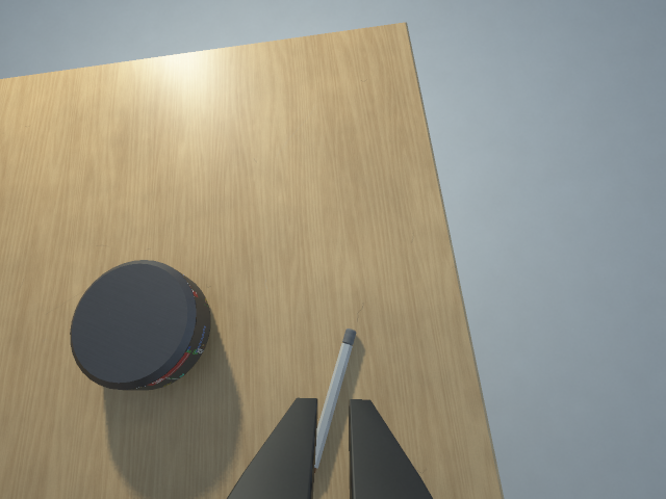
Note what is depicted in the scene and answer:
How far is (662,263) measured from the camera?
964mm

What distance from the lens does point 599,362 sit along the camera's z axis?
90.5cm

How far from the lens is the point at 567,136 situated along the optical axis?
3.583ft

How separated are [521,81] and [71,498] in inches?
50.82

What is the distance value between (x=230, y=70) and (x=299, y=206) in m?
0.153

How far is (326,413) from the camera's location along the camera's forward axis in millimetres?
268

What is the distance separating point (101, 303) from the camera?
0.904ft

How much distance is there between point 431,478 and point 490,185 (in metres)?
0.927

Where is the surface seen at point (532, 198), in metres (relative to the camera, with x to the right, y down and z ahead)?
(0.497, -0.129, 1.044)

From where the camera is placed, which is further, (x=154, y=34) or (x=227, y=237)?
(x=154, y=34)

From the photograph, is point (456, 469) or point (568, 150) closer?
point (456, 469)

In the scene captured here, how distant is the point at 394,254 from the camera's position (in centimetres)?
30.7

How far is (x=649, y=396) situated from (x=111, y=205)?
3.466 ft

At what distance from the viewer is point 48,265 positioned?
327mm

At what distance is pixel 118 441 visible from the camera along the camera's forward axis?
0.279 metres

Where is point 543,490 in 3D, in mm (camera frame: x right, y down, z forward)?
(421, 481, 836)

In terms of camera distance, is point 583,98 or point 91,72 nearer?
point 91,72
